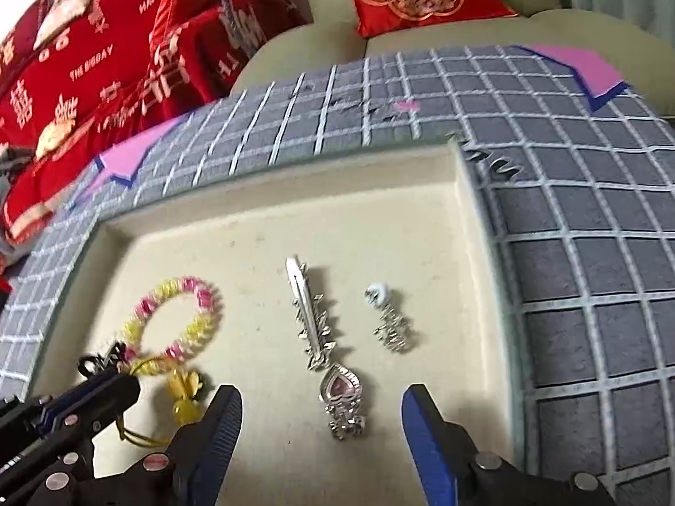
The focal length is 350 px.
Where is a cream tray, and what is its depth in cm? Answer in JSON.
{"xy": [312, 504], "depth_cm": 13.4}
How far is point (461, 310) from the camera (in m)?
0.158
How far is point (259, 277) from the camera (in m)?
0.205
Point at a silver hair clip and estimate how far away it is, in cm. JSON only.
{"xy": [340, 387], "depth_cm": 15.4}
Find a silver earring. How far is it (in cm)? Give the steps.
Pixel: (394, 330)
Edge pixels: (380, 283), (398, 352)
Apparent size = √((398 - 380)² + (352 - 283)²) = 71 px
Real size ≈ 3.3 cm
Distance from the camera = focal length · real size / apparent size = 350 · 3.3 / 71 = 16.3 cm
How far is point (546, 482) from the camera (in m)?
0.066
